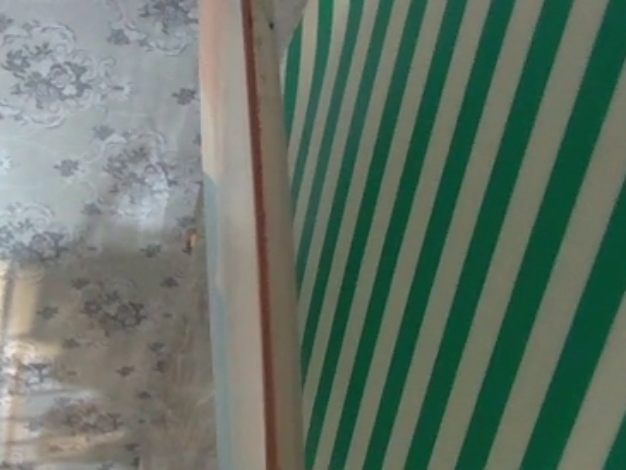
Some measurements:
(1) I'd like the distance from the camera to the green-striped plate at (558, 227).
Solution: Roughly 6.4 inches
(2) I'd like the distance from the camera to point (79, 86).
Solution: Roughly 15.6 inches
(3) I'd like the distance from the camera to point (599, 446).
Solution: Roughly 5.8 inches
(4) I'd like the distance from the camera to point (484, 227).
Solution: Roughly 7.2 inches
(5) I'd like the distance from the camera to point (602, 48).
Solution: Roughly 6.1 inches
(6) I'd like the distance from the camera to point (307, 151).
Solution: Roughly 11.0 inches
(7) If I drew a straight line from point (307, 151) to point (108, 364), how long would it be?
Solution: Roughly 12.4 inches
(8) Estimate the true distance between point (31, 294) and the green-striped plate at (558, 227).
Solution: Roughly 15.5 inches
